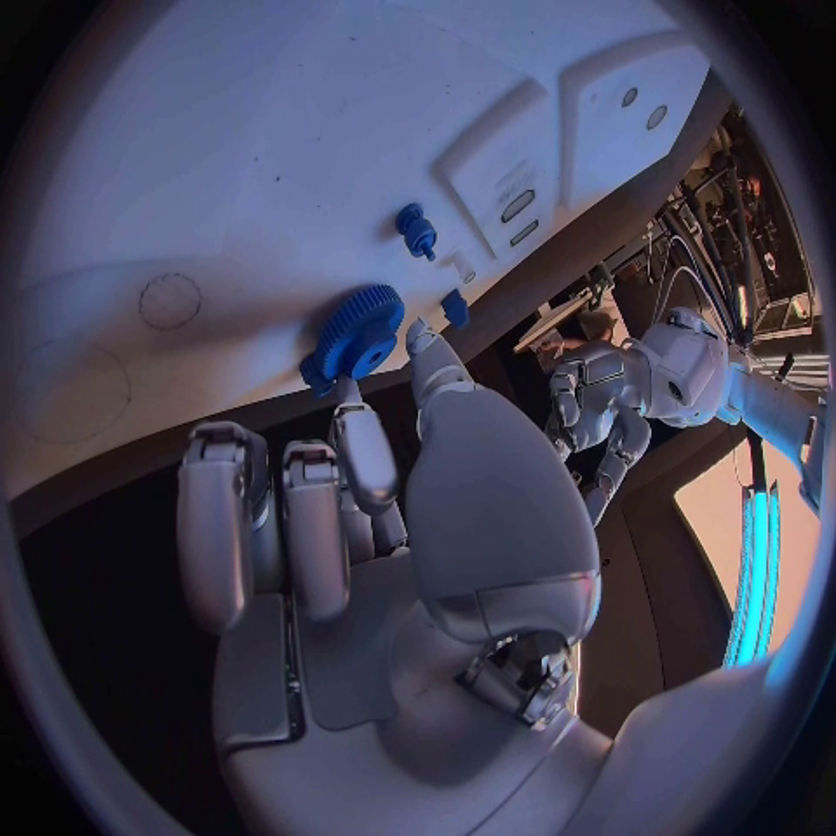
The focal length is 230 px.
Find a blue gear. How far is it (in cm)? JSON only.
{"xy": [361, 331], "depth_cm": 12.7}
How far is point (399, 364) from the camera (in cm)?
29.6
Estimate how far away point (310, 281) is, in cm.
9.3
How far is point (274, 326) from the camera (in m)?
0.10
